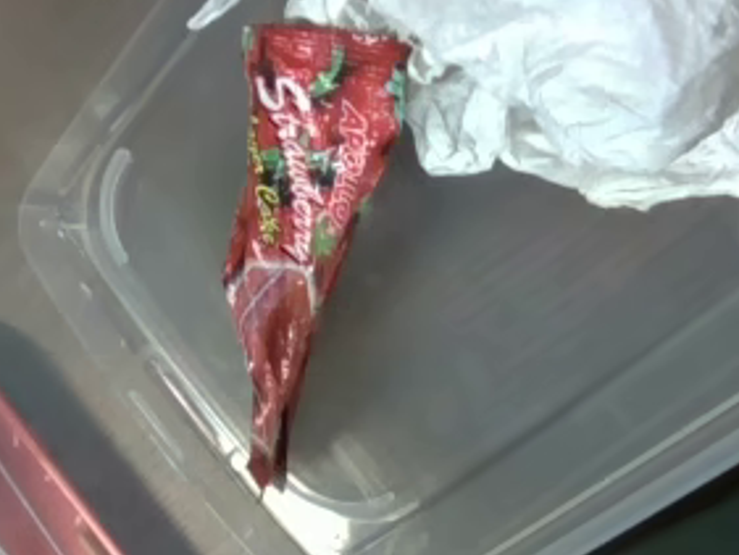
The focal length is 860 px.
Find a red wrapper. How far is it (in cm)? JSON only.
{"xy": [324, 74], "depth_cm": 22.7}
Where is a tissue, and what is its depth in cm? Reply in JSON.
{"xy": [674, 38], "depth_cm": 14.8}
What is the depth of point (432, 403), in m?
0.255
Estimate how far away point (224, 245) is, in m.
0.276
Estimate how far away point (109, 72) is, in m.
0.273
